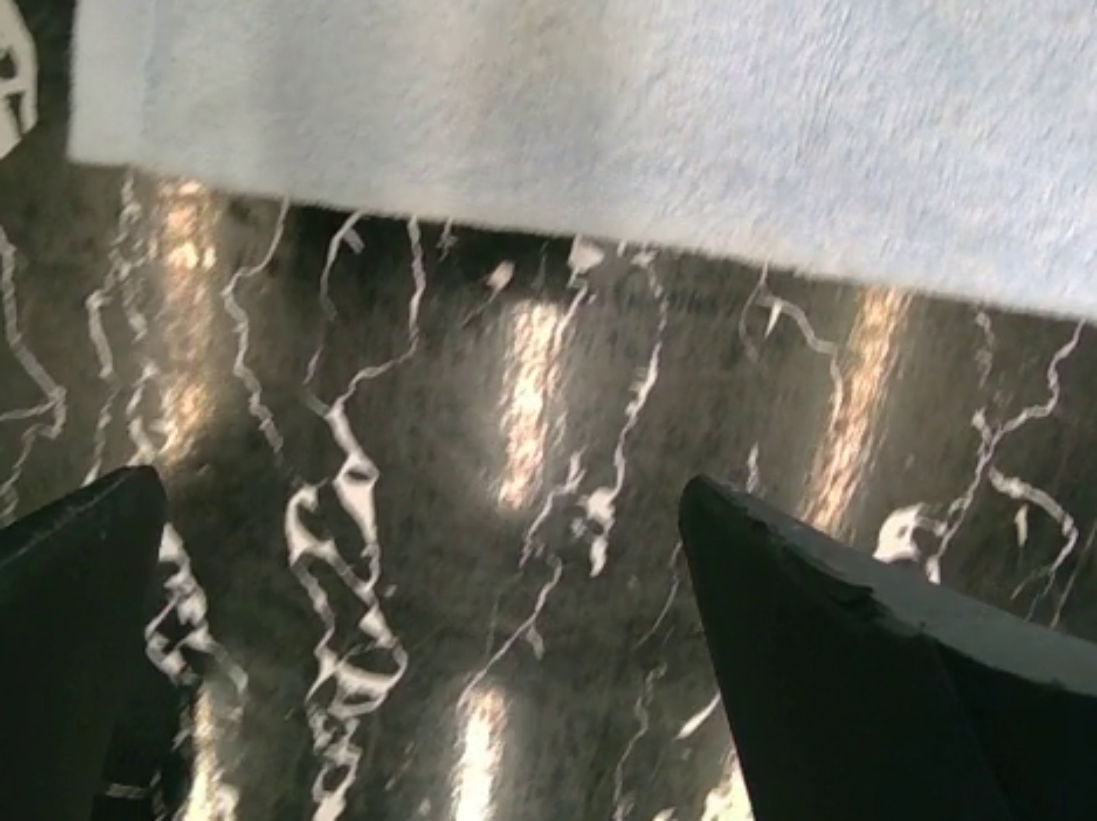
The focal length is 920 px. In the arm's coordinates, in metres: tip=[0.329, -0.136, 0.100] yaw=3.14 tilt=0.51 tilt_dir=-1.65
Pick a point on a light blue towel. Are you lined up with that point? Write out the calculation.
Light blue towel: pixel (859, 43)
Where the gripper would land: (412, 332)
Gap right in the picture ≈ 0.100 m
Gap up in the picture ≈ 0.071 m
Picture right, in the arm's axes = (cos(yaw), sin(yaw)) = (cos(3.14), sin(3.14)) = (-1.000, 0.002)
Picture up, in the arm's axes = (-sin(yaw), cos(yaw)) = (-0.002, -1.000)
Move = gap right × picture right + gap up × picture up = 0.100 × (-1.000, 0.002) + 0.071 × (-0.002, -1.000) = (-0.100, -0.071) m
Goal = tip + move = (0.329, -0.136) + (-0.100, -0.071) = (0.229, -0.207) m
Distance to move = √((-0.100)² + (-0.071)²) = 0.123 m
Lined up (within 0.02 m)? 0.123 ≥ 0.02, so no
